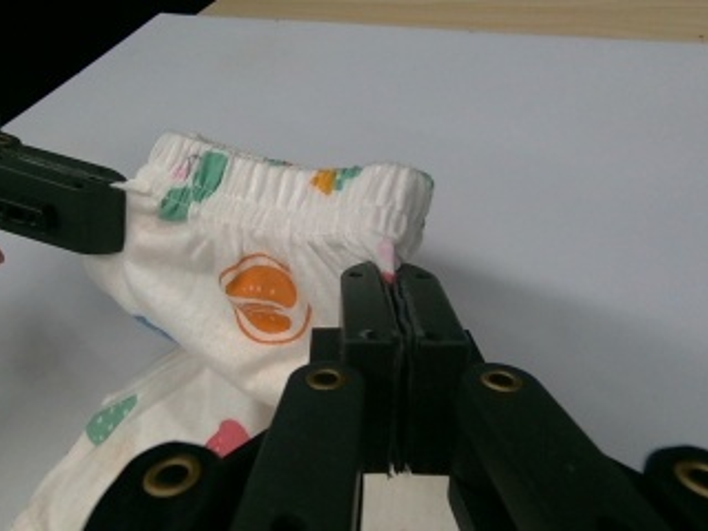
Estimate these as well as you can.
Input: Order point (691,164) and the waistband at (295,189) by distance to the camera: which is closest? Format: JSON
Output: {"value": "waistband at (295,189)"}
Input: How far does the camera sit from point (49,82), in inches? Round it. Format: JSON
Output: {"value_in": 23}
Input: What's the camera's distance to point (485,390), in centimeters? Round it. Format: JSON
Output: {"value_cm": 7}
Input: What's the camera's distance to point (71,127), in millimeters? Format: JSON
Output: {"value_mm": 424}
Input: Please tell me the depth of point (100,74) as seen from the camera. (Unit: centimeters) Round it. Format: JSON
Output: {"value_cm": 49}
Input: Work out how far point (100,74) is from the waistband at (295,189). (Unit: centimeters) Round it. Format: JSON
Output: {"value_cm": 47}
